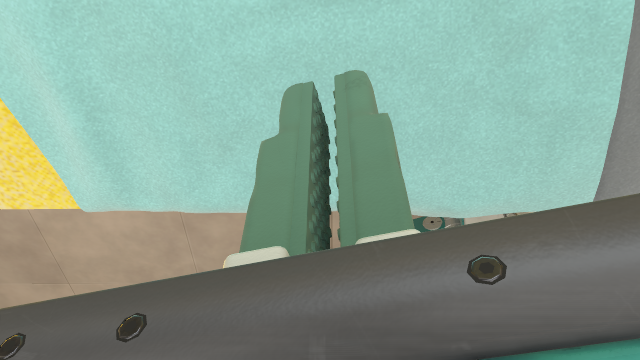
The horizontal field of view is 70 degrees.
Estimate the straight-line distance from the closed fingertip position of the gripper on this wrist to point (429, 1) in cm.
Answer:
14.0

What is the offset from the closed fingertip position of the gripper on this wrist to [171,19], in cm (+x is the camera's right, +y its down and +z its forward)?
(-8.7, -6.6, 10.8)

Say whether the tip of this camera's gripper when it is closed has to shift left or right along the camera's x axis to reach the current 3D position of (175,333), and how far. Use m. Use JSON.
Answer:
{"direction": "left", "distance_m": 0.024}

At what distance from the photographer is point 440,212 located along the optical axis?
352mm

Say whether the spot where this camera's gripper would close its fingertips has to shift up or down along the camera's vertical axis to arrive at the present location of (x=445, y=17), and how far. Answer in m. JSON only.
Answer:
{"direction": "up", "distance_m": 0.067}

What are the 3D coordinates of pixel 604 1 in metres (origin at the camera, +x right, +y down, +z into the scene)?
(0.151, -0.095, 0.244)

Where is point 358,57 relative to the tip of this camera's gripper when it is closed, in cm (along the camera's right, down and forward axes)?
(1.9, -4.8, 12.3)

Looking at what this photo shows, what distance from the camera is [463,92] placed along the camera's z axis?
289 mm

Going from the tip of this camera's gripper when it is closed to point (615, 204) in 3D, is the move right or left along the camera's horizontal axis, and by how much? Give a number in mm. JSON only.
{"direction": "right", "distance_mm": 35}

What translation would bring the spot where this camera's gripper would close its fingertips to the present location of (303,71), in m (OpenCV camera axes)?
(-0.014, -0.041, 0.130)

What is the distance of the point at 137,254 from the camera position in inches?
58.15

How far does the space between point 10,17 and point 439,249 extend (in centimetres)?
29.4

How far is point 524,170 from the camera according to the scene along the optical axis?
12.59 inches

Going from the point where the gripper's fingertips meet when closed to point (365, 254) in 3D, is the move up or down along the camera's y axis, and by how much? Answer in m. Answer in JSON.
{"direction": "down", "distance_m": 0.036}

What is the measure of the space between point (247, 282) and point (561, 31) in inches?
10.27

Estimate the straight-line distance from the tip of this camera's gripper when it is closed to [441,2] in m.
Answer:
0.14

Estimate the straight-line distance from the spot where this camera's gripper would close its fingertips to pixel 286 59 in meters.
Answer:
0.14

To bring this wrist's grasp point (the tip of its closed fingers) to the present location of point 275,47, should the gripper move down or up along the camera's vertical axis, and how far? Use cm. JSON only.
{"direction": "up", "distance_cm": 5.3}

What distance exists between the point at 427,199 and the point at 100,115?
233 mm

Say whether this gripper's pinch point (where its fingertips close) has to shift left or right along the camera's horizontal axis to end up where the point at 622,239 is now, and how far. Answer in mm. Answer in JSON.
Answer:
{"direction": "right", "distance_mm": 34}
